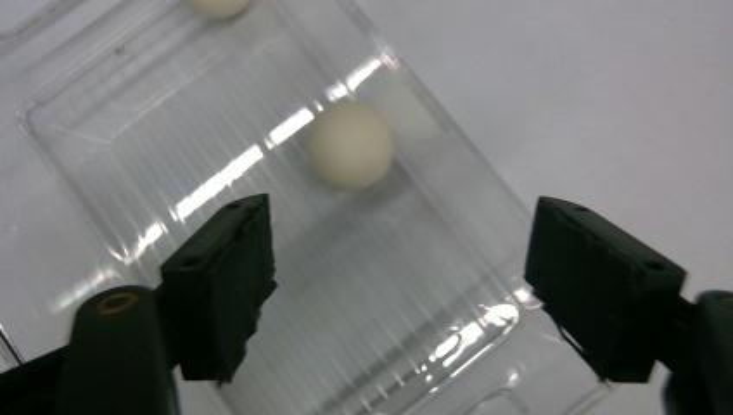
The image puts the white ball at column 350, row 149 at a depth of 17.7 cm.
The white ball at column 350, row 149 has a width of 4.1 cm.
